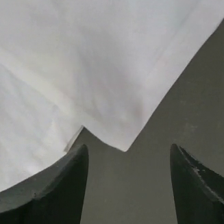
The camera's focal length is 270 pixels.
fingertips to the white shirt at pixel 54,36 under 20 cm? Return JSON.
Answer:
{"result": true}
